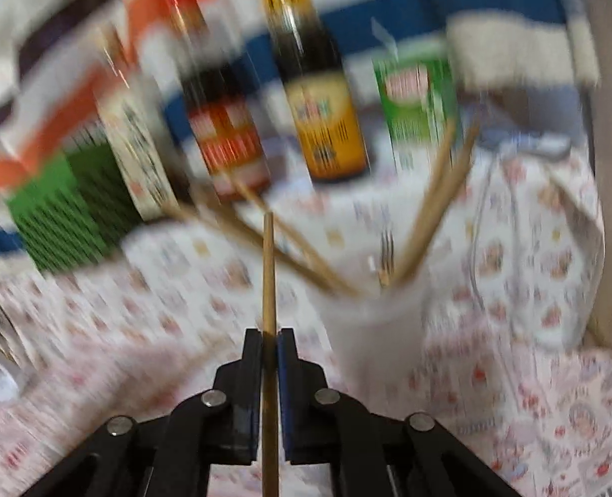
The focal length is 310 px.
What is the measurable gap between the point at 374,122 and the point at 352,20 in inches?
5.10

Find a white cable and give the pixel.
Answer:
[474, 255]

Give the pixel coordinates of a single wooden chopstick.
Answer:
[269, 270]

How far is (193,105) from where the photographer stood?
26.5 centimetres

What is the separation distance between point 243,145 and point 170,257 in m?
0.14

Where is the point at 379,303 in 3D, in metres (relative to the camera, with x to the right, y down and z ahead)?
(0.048, 0.035, 0.194)

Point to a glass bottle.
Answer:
(135,145)

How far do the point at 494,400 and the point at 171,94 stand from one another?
42.3 centimetres

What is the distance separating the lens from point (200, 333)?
1.153ft

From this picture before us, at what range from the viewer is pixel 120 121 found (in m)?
0.27

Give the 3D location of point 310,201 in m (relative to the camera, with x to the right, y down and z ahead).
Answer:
(0.005, -0.042, 0.271)

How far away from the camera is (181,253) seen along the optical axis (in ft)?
0.99

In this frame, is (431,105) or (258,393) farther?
(431,105)

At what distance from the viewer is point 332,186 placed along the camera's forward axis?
275 mm

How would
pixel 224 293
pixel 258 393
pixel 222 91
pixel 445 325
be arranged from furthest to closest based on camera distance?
pixel 224 293, pixel 445 325, pixel 222 91, pixel 258 393

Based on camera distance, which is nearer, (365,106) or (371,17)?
(371,17)

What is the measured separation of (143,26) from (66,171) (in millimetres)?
185

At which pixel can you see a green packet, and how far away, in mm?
(418, 105), 237 mm

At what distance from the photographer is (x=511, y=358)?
0.21m

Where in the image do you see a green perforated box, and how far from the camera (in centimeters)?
[69, 215], 26.7 centimeters

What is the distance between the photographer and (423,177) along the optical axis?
0.25 metres

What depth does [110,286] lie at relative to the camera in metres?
0.34

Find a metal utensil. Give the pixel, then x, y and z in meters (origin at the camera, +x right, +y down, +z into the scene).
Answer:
(386, 255), at (0.070, 0.006, 0.264)
